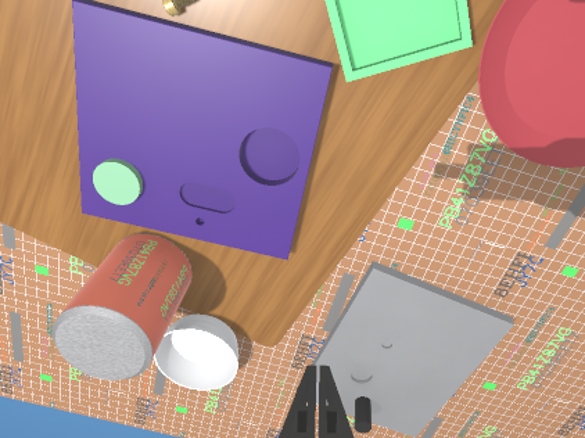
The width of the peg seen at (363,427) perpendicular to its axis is 0.02m.
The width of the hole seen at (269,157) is 0.05m.
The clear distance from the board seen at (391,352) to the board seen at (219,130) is 0.07m.
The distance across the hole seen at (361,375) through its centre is 0.02m.
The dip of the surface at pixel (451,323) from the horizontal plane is 0 degrees.
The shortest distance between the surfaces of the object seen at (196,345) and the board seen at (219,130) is 0.09m.
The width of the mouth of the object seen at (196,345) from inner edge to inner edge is 0.08m.
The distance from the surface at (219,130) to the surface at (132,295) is 0.14m.
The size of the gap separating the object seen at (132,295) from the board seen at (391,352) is 0.14m.
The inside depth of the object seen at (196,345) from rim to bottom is 0.03m.
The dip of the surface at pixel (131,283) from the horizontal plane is 90 degrees.
